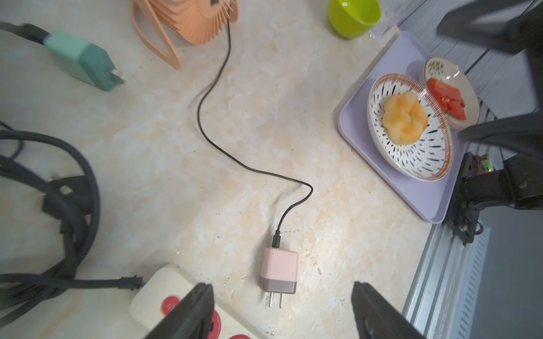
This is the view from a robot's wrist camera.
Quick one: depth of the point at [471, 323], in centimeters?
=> Estimated at 31.0 cm.
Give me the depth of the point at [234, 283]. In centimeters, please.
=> It's roughly 22.2 cm from the lens.
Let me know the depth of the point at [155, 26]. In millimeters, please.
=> I'd say 217 mm.
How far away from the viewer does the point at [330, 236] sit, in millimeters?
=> 277 mm, roughly.
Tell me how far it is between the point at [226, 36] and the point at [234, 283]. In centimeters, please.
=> Looks like 33.9 cm.
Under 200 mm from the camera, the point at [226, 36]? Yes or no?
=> No.
